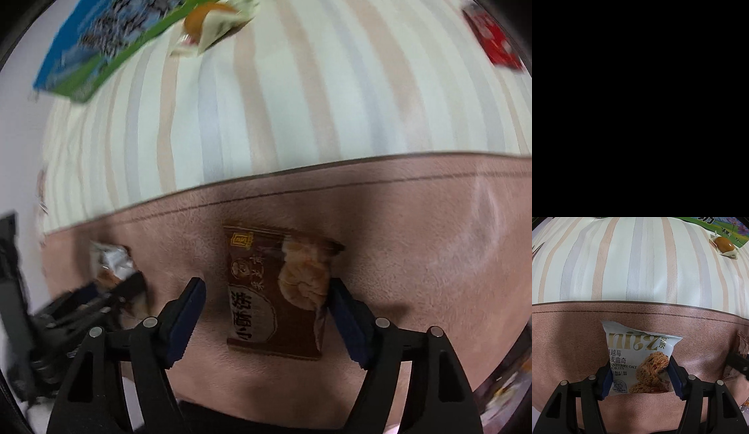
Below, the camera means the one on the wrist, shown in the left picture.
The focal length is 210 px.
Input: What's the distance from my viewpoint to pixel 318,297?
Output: about 8.7 cm
